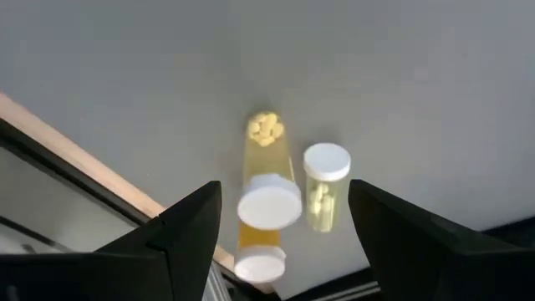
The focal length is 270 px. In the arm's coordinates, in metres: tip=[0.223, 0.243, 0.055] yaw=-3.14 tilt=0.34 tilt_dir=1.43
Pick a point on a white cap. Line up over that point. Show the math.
White cap: pixel (270, 206)
Spot straight below the gripper: (291, 196)
Offset right in the picture ≈ -0.009 m
Offset up in the picture ≈ -0.002 m
Picture right, in the arm's axes = (cos(yaw), sin(yaw)) = (cos(-3.14), sin(-3.14)) = (-1.000, -0.002)
Picture up, in the arm's axes = (-sin(yaw), cos(yaw)) = (0.002, -1.000)
Move = offset right * picture right + offset up * picture up = -0.009 * (-1.000, -0.002) + (-0.002) * (0.002, -1.000) = (0.009, 0.002) m
Target = tip + move = (0.223, 0.243) + (0.009, 0.002) = (0.232, 0.245) m
Length of the move = sqrt(0.009^2 + 0.002^2) = 0.009 m
Lined up before the move (within 0.02 m)? 0.009 < 0.02, so yes
